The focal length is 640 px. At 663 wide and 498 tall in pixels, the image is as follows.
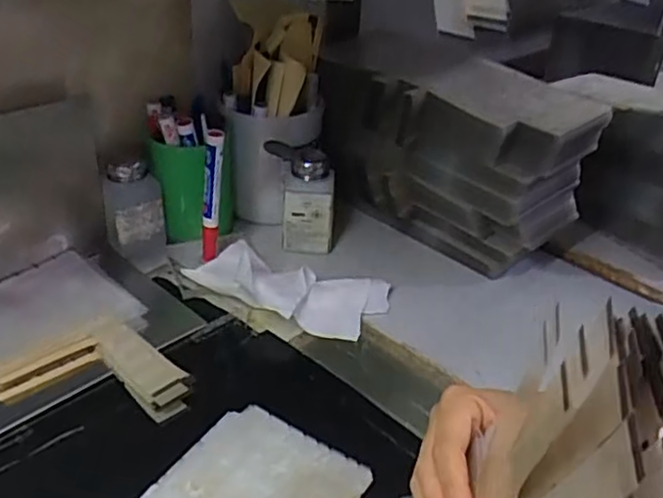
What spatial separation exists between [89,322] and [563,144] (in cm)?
44.8

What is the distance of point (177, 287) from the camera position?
2.092ft

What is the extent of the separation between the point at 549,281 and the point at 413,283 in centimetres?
14.8

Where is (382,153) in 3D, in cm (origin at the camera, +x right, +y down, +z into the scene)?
(5.3, -9.8, 65.7)

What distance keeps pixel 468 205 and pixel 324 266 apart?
16.9 cm

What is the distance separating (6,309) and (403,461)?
1.244 feet

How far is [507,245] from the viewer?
0.641 meters

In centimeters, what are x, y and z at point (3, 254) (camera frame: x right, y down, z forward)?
(-30.9, 0.5, 60.1)

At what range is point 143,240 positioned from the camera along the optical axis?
66.9 cm

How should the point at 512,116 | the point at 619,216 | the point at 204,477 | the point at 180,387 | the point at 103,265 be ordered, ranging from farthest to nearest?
the point at 619,216
the point at 103,265
the point at 512,116
the point at 180,387
the point at 204,477

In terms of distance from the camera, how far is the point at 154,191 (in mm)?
660

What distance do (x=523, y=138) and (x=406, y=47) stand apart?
20.0 centimetres

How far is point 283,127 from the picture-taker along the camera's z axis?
2.169 feet

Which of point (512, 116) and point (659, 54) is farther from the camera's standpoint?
point (659, 54)

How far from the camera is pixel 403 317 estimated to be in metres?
0.618

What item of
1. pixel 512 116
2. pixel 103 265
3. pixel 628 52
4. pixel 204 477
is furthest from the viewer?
pixel 628 52

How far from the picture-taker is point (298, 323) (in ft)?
1.926

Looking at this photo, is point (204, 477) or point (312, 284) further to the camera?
point (312, 284)

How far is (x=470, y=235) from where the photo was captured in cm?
65.3

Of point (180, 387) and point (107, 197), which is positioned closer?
point (180, 387)

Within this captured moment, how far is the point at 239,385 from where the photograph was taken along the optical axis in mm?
530

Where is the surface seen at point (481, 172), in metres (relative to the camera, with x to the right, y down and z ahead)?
(0.140, -0.071, 0.598)

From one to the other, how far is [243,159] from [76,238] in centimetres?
18.7
